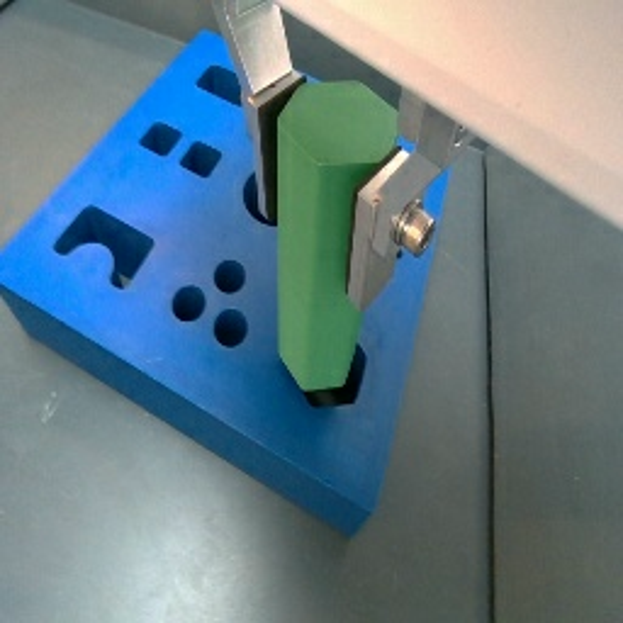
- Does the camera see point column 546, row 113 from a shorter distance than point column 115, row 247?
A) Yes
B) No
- A) Yes
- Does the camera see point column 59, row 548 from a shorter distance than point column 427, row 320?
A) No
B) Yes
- B) Yes
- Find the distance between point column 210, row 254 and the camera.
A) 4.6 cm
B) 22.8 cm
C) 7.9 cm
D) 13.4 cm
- B) 22.8 cm
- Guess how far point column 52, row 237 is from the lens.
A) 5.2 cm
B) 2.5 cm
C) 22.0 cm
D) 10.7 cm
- C) 22.0 cm
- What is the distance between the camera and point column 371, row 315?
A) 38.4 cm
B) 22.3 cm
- B) 22.3 cm
